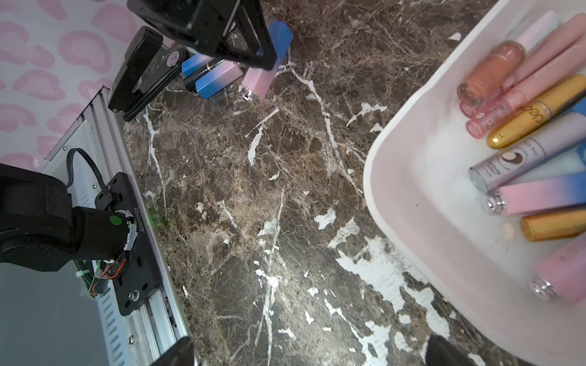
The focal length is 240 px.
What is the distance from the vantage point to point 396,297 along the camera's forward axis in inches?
7.94

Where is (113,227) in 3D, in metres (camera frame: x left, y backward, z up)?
(0.235, -0.335, -0.056)

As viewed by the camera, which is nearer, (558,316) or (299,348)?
(558,316)

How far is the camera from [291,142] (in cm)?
29.0

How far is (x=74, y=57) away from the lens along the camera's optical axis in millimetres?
471

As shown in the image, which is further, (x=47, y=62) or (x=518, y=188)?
(x=47, y=62)

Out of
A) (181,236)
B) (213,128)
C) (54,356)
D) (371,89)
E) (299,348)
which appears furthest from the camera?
(54,356)

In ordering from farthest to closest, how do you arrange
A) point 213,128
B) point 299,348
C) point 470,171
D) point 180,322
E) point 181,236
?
point 213,128, point 181,236, point 180,322, point 299,348, point 470,171

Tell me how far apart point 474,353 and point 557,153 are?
0.151 meters

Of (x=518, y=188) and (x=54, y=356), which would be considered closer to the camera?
(x=518, y=188)

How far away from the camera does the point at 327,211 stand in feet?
0.815

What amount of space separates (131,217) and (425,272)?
38.0 centimetres

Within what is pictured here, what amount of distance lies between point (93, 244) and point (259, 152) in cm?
23.1

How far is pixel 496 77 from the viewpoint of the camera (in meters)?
0.177

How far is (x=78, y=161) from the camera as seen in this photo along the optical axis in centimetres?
49.0

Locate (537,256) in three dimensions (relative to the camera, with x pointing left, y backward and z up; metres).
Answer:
(-0.183, -0.166, -0.051)

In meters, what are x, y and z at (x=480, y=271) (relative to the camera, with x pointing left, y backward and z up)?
(-0.148, -0.178, -0.065)

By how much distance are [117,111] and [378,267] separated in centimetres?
47.3

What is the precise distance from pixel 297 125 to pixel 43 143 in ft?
1.877

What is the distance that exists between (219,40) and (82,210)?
0.930ft

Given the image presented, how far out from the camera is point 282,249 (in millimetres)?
261

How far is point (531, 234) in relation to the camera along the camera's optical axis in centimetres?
16.1

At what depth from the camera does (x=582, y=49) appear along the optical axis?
0.172 meters
